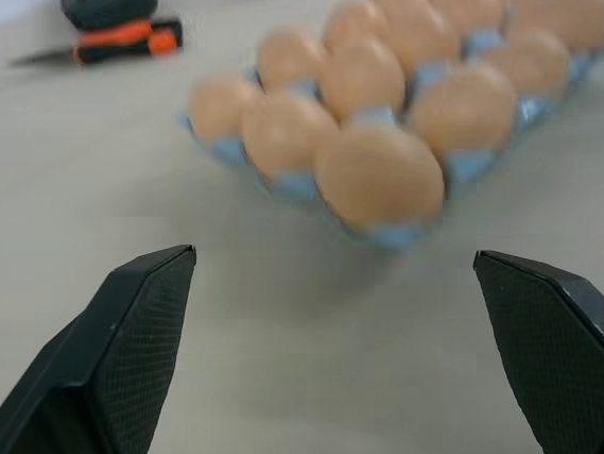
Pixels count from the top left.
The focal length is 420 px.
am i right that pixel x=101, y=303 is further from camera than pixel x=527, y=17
No.
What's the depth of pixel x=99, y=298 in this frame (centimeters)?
6.8cm.
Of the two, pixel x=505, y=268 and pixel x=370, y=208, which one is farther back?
Pixel x=370, y=208.
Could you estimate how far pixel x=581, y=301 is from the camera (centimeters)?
6.8cm.
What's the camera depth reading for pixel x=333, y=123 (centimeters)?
18.2cm.
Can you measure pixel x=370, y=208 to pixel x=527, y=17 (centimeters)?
15.3cm.
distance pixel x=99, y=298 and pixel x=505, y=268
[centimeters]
8.0cm.
